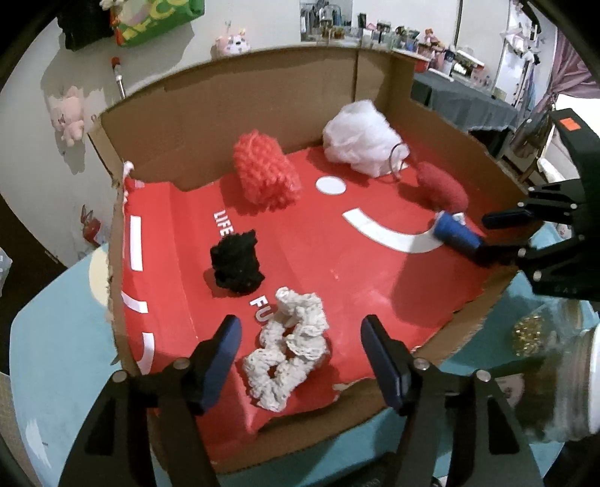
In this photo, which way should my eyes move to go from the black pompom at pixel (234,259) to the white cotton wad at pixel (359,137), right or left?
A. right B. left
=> A
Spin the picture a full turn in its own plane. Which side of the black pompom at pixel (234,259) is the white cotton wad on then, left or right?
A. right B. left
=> A
